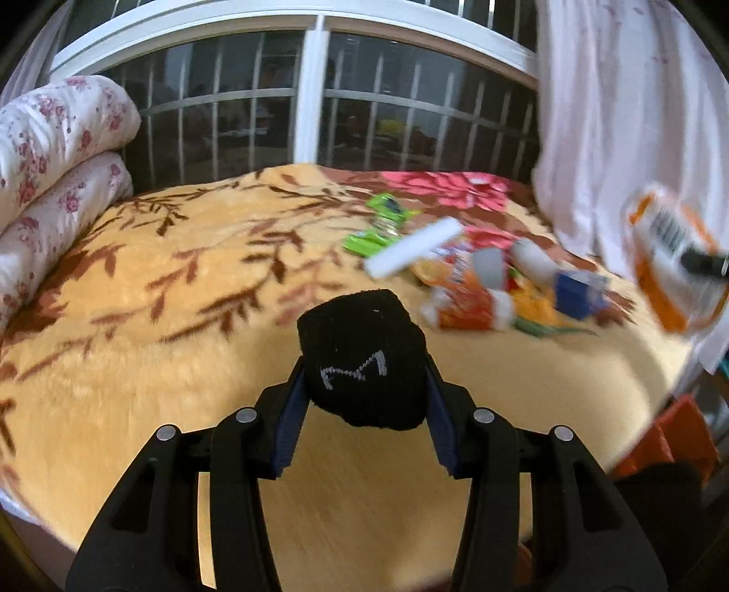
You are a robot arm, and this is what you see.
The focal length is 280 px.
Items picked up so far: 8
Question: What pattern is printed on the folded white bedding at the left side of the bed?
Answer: It has a pattern of small pinkish-red flowers.

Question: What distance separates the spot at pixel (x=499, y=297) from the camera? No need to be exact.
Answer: 238 mm.

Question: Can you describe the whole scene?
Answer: A black two-fingered gripper holds a dark fabric bundle above a bed with a yellow, leaf-patterned cover. A pile of colourful packets and other small items lies towards the far right of the bed, and folded floral bedding sits on the left. Behind the bed is a barred window with dark panes and a pale curtain on the right.

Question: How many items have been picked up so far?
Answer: So far, 8 items have been picked up.

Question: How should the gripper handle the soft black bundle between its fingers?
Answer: Keep a gentle but steady hold on it from both sides so that it stays bundled and doesn't slip out.

